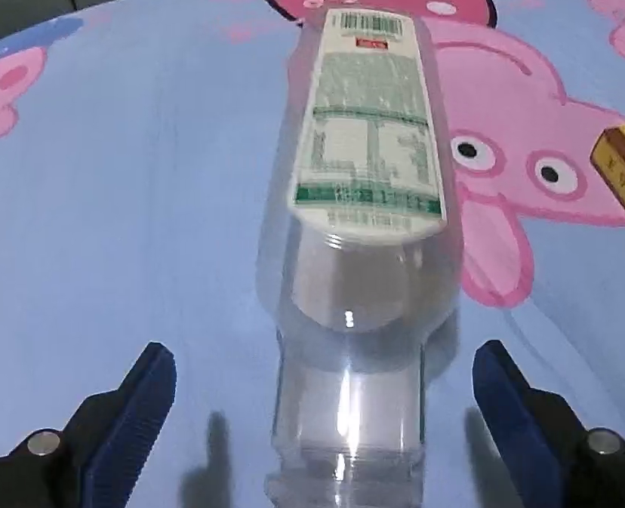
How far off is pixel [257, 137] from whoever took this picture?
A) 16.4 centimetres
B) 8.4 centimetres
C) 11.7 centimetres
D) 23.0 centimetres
D
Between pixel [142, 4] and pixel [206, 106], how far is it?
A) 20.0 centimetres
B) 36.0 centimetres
A
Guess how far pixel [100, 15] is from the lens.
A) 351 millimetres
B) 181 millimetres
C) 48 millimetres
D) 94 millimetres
A
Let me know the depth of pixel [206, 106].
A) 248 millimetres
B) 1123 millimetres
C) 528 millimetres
A
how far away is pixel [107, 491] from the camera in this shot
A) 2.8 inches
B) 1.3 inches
A
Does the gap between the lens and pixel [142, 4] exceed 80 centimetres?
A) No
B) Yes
A
